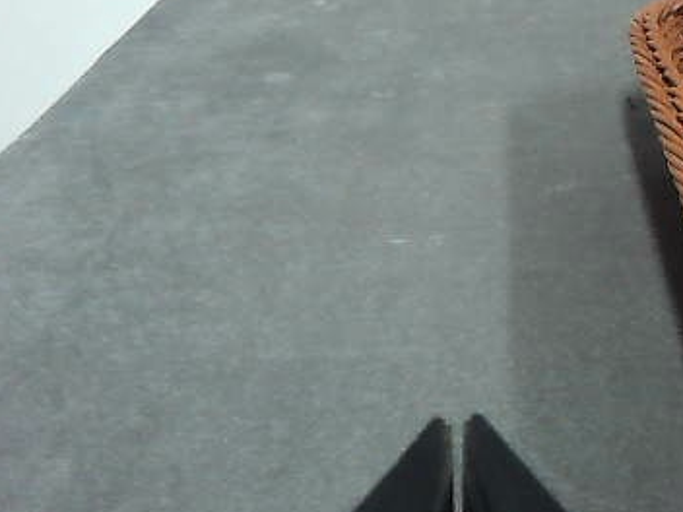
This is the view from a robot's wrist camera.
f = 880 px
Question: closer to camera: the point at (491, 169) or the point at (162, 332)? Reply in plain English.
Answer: The point at (162, 332), I think.

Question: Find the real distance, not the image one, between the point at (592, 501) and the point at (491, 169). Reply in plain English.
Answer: Somewhere around 7.8 in.

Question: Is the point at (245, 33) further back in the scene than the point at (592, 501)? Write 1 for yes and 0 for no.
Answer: 1

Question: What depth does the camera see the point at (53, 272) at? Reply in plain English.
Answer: I'd estimate 15.4 in.

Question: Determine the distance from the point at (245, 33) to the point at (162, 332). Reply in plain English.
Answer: Around 13.1 in, point to point.

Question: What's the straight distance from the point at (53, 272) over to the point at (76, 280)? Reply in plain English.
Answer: Close to 0.6 in.

